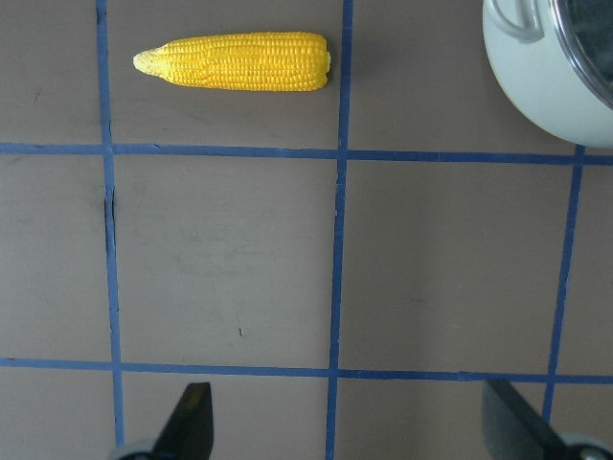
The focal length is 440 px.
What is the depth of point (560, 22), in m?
0.30
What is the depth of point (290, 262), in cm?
46.8
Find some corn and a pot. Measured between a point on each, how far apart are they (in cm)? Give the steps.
Corn: pixel (259, 61), depth: about 39.4 cm
Pot: pixel (550, 47), depth: about 32.0 cm
Difference across the image: about 22.0 cm
Depth difference = 39.4 - 32.0 = 7.4 cm
Distance = sqrt(difference across the image^2 + depth difference^2) = sqrt(22.0^2 + 7.4^2) = 23.2 cm
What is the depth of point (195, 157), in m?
0.45
